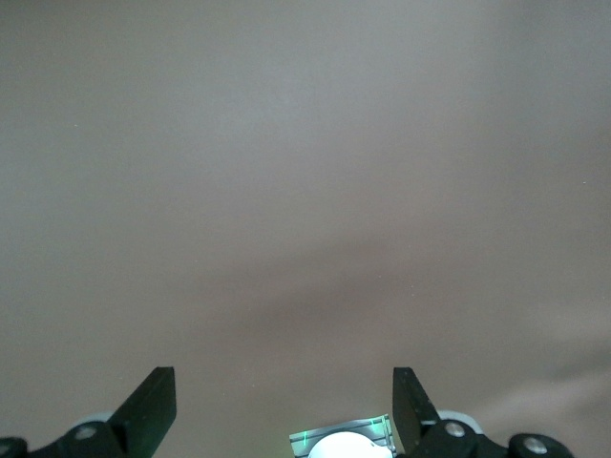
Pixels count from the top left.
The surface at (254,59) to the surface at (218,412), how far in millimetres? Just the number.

626

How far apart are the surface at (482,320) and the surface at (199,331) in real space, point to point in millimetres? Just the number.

514

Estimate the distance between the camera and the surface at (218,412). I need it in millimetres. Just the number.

692

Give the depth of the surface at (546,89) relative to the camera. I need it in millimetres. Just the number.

597

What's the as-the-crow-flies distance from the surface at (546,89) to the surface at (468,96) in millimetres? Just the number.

129

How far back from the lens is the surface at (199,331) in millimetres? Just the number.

659

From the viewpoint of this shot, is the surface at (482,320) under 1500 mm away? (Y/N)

Y

